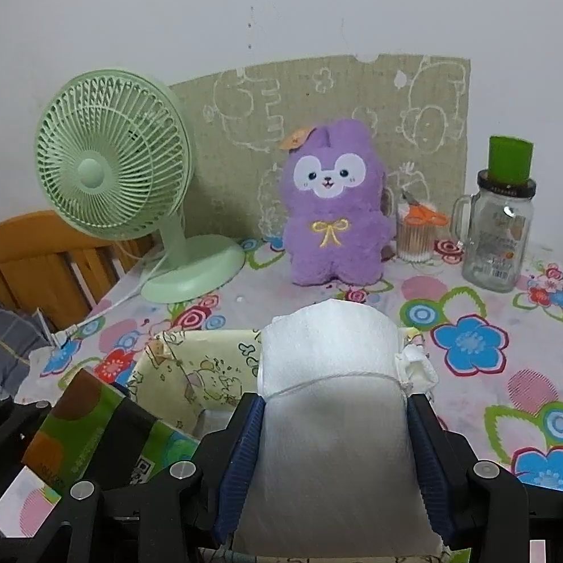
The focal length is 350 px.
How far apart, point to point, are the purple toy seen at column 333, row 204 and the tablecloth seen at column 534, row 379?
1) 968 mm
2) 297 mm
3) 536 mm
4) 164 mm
2
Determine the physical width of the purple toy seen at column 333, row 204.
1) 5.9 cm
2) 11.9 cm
2
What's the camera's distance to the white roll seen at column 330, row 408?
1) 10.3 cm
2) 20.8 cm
1
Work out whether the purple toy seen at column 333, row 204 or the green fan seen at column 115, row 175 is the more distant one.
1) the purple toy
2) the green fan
1
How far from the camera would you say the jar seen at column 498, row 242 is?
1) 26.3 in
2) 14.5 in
2
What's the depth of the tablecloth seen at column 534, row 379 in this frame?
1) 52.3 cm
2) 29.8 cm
2
